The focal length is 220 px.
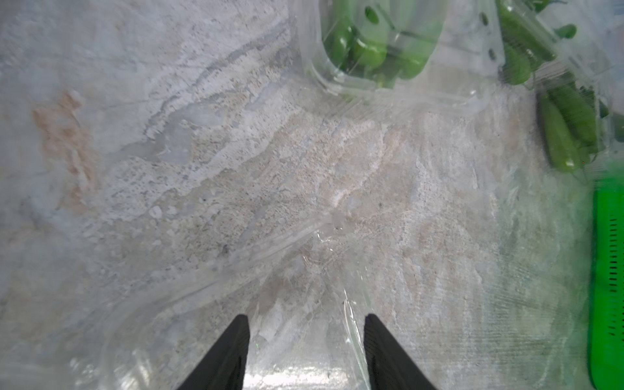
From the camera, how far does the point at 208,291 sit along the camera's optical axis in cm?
12.3

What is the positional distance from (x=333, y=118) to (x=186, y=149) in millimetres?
103

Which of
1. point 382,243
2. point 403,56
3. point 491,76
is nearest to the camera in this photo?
point 403,56

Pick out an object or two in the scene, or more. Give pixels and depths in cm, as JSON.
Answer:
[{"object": "empty container", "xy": [209, 287], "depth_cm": 12.3}]

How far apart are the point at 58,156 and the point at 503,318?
1.184ft

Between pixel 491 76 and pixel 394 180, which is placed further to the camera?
pixel 491 76

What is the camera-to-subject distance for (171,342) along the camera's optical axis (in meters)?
0.114

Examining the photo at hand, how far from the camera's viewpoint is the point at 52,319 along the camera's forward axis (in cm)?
9.8

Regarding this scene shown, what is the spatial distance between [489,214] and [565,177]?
0.188 meters

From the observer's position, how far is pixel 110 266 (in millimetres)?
108

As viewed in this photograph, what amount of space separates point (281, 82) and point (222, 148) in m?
0.061

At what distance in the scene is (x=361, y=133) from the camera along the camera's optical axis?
17.5 centimetres

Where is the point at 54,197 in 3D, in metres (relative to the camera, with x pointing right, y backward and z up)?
(-0.120, -0.103, 0.001)

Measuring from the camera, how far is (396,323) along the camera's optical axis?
0.550 feet

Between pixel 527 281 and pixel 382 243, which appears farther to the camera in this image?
pixel 527 281

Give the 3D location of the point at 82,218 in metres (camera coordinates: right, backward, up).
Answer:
(-0.110, -0.106, -0.009)

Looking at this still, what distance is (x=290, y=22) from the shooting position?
0.528ft

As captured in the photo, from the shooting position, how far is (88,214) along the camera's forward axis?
107mm
